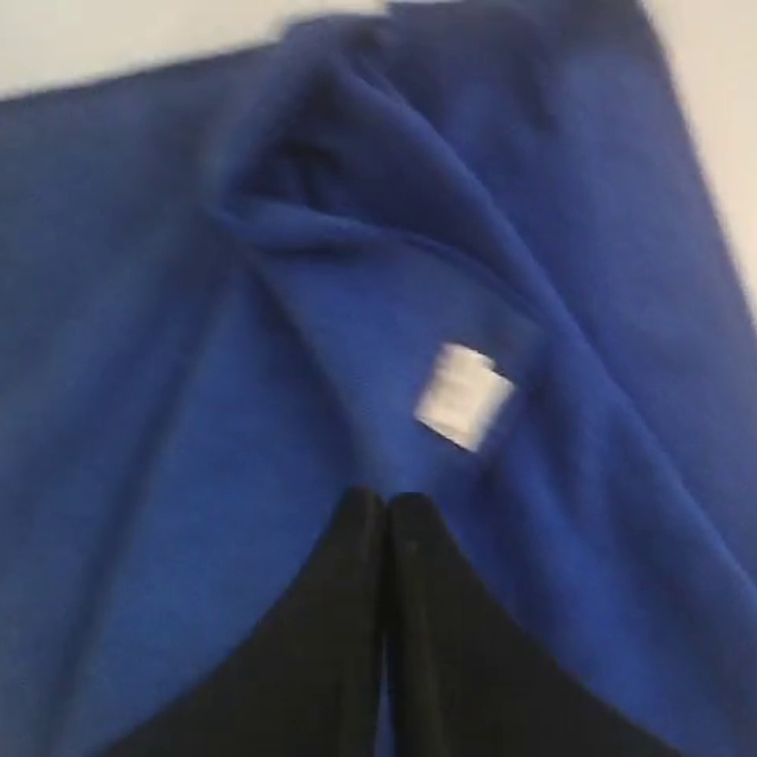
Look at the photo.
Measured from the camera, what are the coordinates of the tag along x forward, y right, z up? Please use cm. (23.8, 2.5, -1.6)
